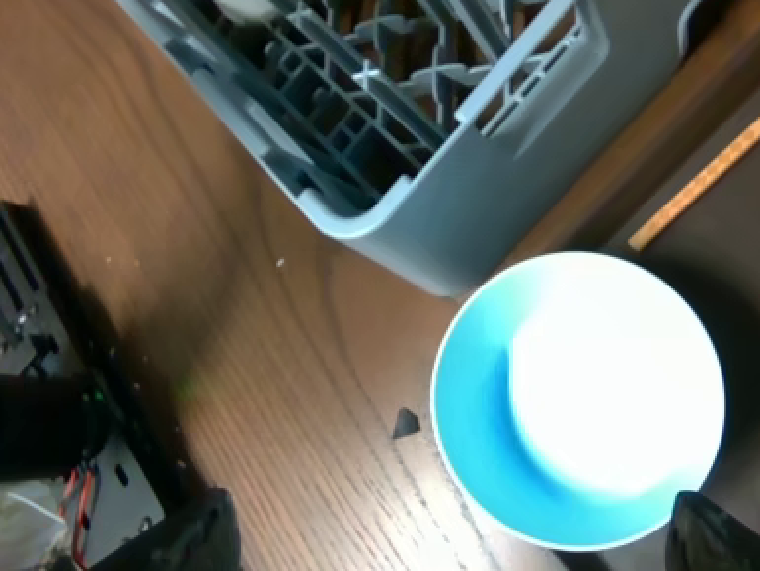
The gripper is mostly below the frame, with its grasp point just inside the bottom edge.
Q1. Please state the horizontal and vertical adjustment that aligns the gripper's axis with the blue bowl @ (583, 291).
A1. Right by 2.4in; down by 1.5in.

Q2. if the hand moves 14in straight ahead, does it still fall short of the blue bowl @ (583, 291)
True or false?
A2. False.

